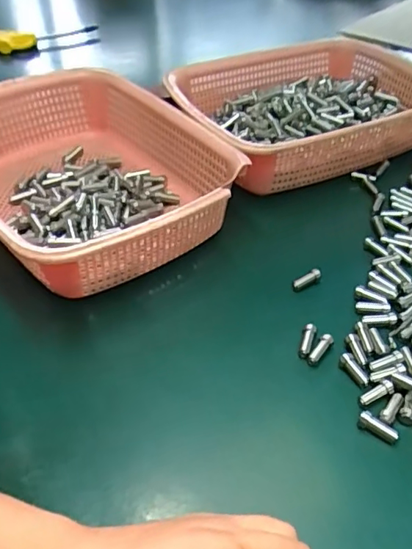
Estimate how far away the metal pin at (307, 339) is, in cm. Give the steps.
Opposite edges: (312, 323), (302, 358)
Actual span ≈ 2.8 cm
Apparent span = √((312 − 302)² + (358 − 323)²) = 36 px
Focal length ≈ 520 px
Depth = focal length × actual span ÷ apparent span = 520 × 2.8 ÷ 36 = 40.4 cm
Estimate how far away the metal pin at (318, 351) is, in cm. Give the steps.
Opposite edges: (330, 334), (310, 364)
Actual span ≈ 2.7 cm
Apparent span = √((330 − 310)² + (364 − 334)²) = 36 px
Depth = focal length × actual span ÷ apparent span = 520 × 2.7 ÷ 36 = 39.0 cm
